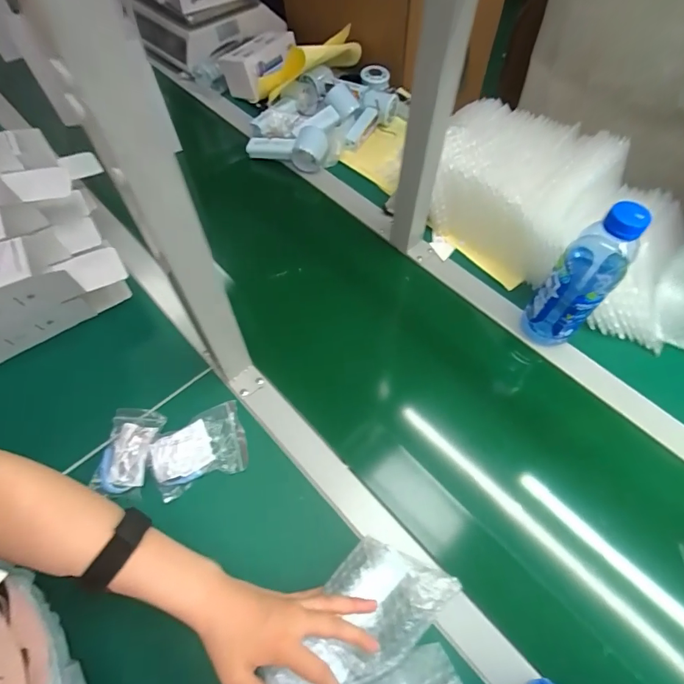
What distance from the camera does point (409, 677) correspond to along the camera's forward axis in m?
0.345

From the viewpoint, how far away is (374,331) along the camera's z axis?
922 mm

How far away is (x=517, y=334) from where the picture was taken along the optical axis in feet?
2.031

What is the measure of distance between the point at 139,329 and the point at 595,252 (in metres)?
0.613

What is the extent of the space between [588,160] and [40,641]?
0.799m

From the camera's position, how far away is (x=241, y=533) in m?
0.470

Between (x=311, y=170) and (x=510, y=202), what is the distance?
1.210ft

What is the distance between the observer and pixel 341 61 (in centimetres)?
90.0

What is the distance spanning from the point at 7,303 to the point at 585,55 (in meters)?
1.503

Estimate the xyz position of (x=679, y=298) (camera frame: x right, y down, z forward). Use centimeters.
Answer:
(47.7, -6.2, 58.5)

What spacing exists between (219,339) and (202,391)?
0.244 ft

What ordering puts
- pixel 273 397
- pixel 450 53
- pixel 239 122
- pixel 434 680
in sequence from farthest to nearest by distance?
pixel 239 122 > pixel 273 397 > pixel 450 53 > pixel 434 680

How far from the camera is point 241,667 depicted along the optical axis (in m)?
0.327

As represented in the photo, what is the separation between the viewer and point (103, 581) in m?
0.330

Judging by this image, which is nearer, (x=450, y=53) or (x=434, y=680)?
(x=434, y=680)

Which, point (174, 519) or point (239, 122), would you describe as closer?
point (174, 519)

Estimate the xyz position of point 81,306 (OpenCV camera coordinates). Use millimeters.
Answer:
(-356, -49, 568)

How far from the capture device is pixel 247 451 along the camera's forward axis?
1.642 feet

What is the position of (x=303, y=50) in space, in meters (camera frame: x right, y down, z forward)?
(-0.069, -0.530, 0.753)

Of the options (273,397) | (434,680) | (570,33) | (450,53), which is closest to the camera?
(434,680)

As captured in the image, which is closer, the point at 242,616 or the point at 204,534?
the point at 242,616

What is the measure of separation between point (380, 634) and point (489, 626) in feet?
0.394

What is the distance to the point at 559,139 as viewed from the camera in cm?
63.8
